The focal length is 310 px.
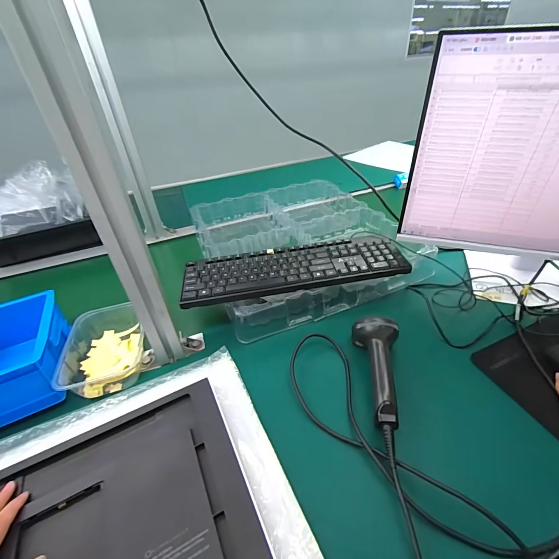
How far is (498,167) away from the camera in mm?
436

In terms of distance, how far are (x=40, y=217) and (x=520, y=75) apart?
1.01 meters

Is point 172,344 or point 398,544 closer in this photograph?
point 398,544

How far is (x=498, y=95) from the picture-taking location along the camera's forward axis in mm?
383

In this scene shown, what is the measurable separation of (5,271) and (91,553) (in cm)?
70.1

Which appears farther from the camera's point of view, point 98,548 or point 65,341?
point 65,341

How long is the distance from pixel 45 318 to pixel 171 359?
0.20 meters

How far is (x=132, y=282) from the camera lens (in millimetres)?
405

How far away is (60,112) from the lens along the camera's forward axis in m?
0.29

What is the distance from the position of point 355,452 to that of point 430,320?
24.9 centimetres

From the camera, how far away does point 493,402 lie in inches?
16.57

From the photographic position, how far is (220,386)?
0.45m

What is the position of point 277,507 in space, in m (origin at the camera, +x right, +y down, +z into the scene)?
(-0.002, 0.242, 0.334)

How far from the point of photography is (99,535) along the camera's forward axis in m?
0.32

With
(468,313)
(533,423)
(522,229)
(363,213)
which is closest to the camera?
(533,423)

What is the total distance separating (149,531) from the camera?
12.25 inches

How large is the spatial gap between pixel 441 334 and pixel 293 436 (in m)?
0.30

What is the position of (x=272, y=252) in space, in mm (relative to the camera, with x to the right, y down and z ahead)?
(-13, -53, 593)

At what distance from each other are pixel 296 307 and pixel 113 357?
0.31m

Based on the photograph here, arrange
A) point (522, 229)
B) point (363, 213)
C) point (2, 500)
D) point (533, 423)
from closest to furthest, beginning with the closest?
point (2, 500) → point (533, 423) → point (522, 229) → point (363, 213)

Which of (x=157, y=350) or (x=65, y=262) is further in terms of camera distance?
(x=65, y=262)

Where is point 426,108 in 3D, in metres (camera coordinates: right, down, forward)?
(0.210, -0.243, 0.420)

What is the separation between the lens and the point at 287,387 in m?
0.45
